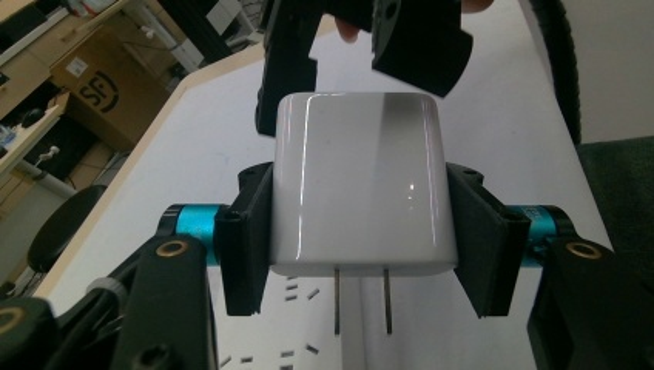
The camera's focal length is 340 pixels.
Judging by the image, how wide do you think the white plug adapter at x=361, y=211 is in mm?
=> 48 mm wide.
